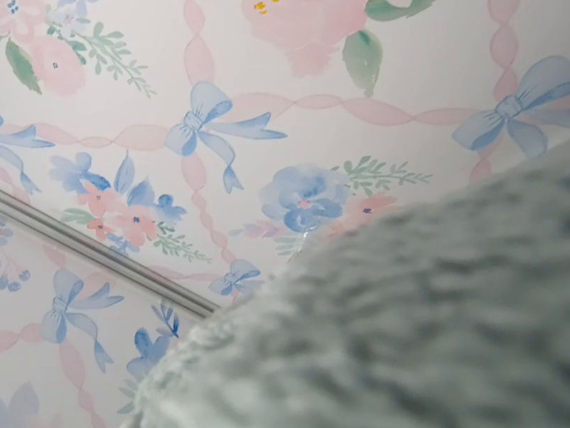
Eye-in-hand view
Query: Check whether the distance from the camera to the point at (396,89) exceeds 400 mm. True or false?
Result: true
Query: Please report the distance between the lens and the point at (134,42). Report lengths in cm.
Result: about 62.4 cm
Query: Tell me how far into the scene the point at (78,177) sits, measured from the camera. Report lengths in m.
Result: about 0.813 m
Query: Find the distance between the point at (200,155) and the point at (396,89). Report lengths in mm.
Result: about 302 mm
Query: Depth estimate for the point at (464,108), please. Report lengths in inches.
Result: about 26.3 in
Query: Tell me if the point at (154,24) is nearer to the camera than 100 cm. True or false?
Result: true
